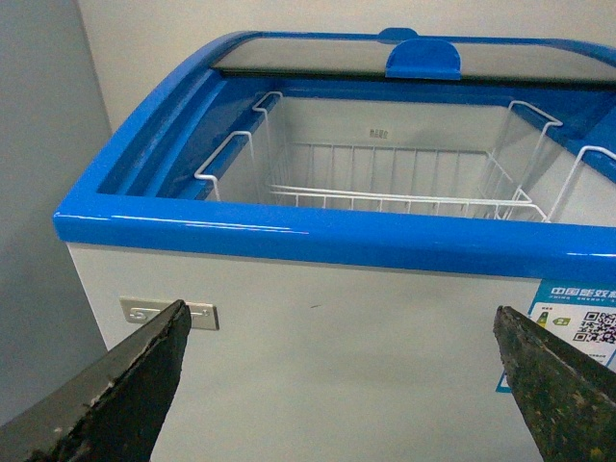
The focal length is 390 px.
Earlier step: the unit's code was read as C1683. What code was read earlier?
C1683
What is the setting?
A white, freezer-like chest with a blue rim stands open in front of a plain, light wall.
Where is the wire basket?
Inside the white chest
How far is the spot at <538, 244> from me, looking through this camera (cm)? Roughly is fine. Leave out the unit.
22
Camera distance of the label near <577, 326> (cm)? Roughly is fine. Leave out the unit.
24
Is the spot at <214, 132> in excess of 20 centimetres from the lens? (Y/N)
Y.
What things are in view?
A white chest with a blue rim, a wire basket, a blue and white sticker, a small metallic plate and two dark gripper fingers.
